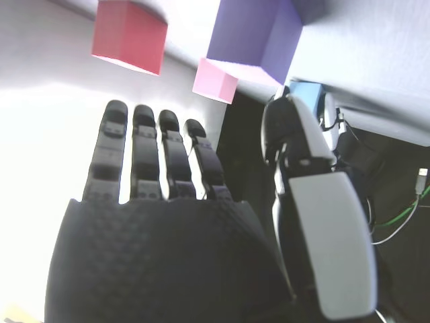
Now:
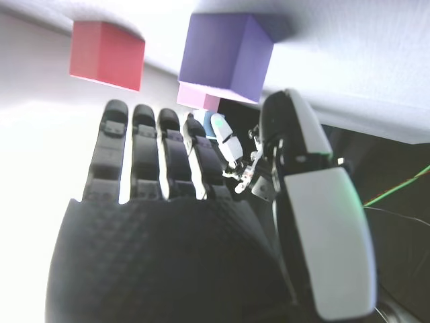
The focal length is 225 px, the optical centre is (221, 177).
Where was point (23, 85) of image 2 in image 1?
[44, 65]
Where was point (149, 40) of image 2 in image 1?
[172, 23]
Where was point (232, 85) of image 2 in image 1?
[262, 63]
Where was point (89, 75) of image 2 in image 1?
[112, 54]
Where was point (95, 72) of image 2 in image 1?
[117, 52]
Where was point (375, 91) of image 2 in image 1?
[399, 83]
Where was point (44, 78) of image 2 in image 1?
[63, 59]
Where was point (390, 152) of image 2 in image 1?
[403, 153]
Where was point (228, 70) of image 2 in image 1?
[258, 48]
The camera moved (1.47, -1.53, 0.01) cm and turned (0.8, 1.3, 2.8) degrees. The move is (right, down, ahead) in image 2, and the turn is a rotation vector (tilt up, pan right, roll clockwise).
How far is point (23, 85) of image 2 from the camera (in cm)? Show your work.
Match in image 1: (44, 65)
Lens distortion: too large to triangulate
Depth: about 37.2 cm
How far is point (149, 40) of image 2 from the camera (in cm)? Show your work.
Match in image 1: (172, 23)
Lens distortion: small
Without the rotation = (172, 23) rotated by (-0.8, -1.3, -2.8) degrees = (160, 29)
Parallax in x = 160 - 149 = 11 px
Pixels from centre = 160 - 221 = -61 px
Depth = (focal length * move right - pixels from centre * move ahead) / parallax = (225 * 1.47 - (-61) * 0.01) / 11 = (330.75 - (-0.61)) / 11 = 331.36 / 11 = 30.1 cm
